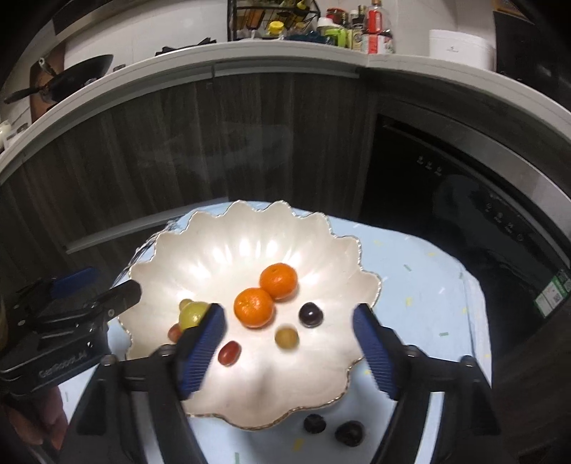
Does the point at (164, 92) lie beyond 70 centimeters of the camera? no
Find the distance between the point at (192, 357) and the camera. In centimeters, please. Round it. 7 centimeters
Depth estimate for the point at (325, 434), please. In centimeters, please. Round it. 15 centimeters
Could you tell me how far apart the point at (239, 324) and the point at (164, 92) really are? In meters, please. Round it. 0.47 meters
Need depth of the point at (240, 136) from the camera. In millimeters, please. 455 millimeters
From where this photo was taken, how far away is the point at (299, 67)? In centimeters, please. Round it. 38 centimeters
